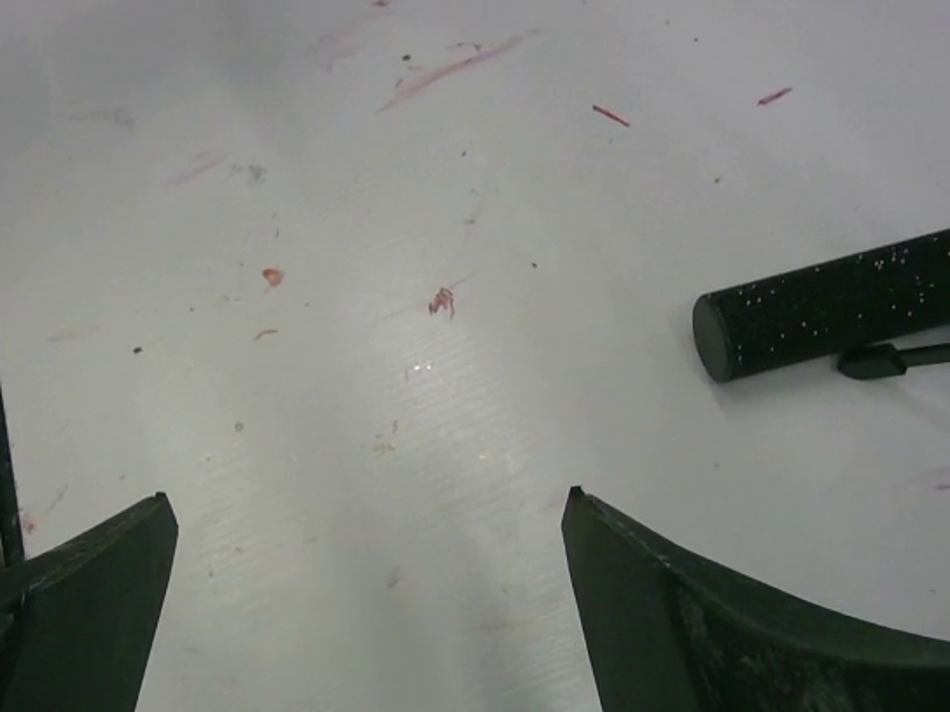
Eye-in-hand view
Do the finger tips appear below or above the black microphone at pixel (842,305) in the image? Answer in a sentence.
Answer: The finger tips appear below the black microphone at pixel (842,305) in the image.
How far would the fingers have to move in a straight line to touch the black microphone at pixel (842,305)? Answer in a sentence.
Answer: The distance from the fingertips to the black microphone at pixel (842,305) is 238 mm.
